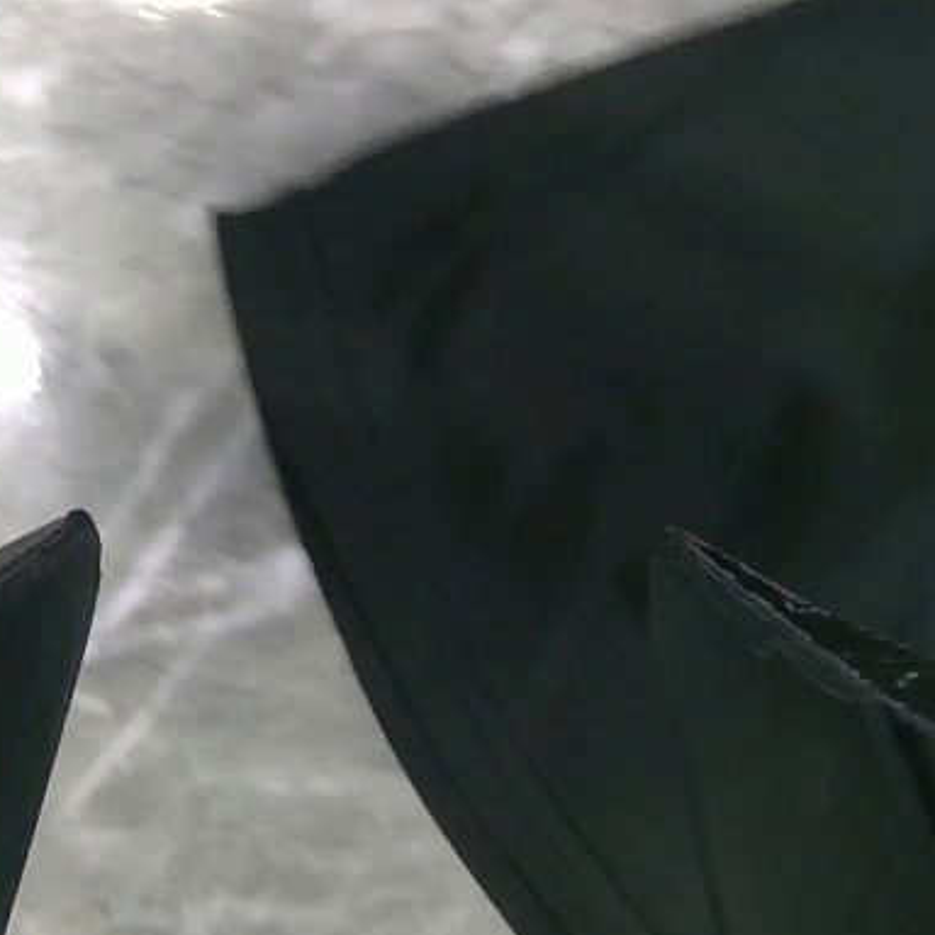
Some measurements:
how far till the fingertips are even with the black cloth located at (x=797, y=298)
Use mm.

It's 77 mm.

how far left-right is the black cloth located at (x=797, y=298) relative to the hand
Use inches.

3.6 in to the right.

